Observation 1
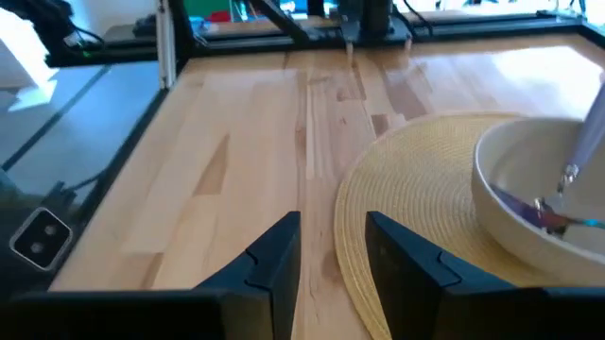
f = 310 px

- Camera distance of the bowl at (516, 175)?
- around 0.283 metres
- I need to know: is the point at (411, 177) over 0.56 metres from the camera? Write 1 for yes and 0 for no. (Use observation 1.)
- 0
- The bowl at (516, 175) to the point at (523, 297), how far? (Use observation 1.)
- around 0.295 metres
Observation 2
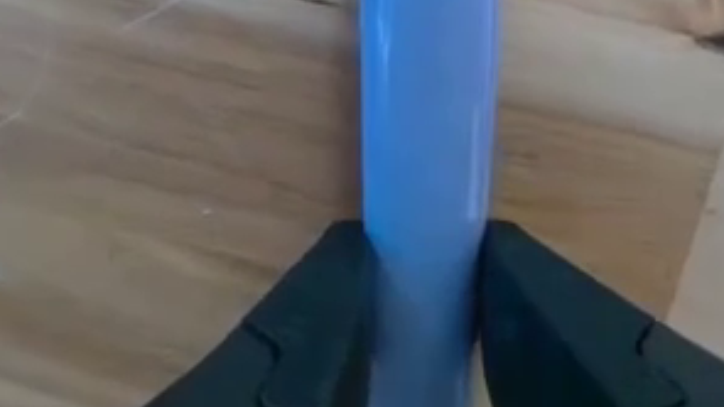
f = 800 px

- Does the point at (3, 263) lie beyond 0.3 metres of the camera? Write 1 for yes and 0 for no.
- 0
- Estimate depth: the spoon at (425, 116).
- around 0.095 metres
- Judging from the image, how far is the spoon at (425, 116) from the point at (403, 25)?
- around 0.011 metres
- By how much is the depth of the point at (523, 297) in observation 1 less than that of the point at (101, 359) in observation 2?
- 0.078 metres
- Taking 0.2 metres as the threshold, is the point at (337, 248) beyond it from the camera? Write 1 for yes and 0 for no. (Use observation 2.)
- 0
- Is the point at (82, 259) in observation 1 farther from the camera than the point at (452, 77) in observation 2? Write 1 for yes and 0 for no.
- 1
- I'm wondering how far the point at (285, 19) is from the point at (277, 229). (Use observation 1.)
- around 0.542 metres
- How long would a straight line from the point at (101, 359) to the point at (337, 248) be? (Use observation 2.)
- around 0.043 metres
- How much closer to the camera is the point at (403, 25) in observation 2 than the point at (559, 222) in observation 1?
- 0.169 metres
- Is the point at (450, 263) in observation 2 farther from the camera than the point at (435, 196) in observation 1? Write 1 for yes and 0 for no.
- 0
